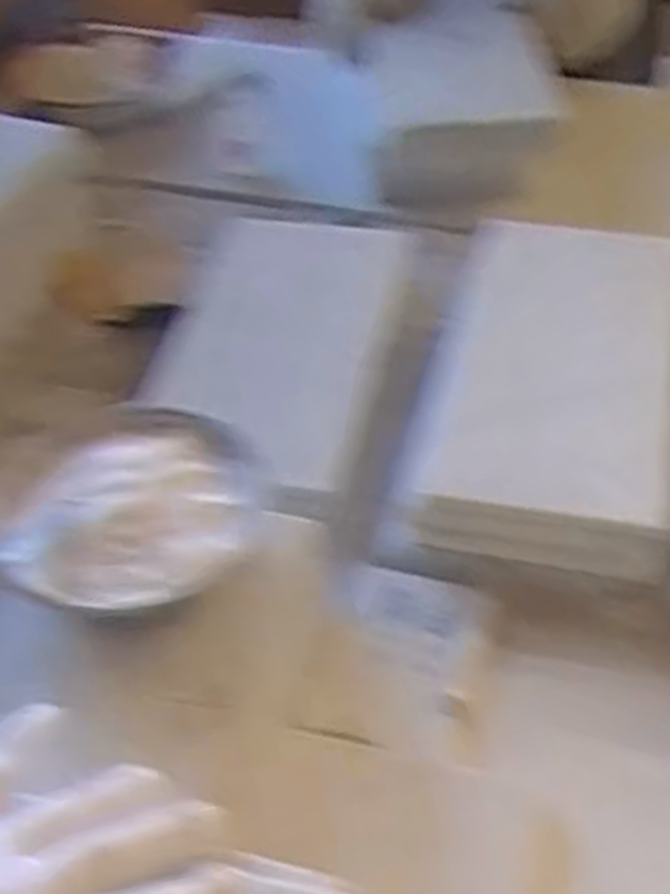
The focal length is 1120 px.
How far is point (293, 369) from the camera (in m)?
0.926
